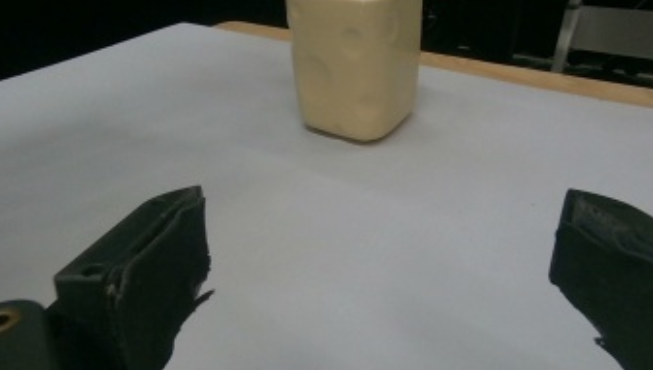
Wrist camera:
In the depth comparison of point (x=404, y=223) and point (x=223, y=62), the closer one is point (x=404, y=223).
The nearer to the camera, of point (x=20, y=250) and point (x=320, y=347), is point (x=320, y=347).
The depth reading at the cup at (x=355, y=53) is 29 centimeters.
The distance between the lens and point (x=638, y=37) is 137 centimeters.
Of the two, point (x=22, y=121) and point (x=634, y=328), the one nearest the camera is point (x=634, y=328).
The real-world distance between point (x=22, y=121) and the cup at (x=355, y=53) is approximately 35 centimeters.
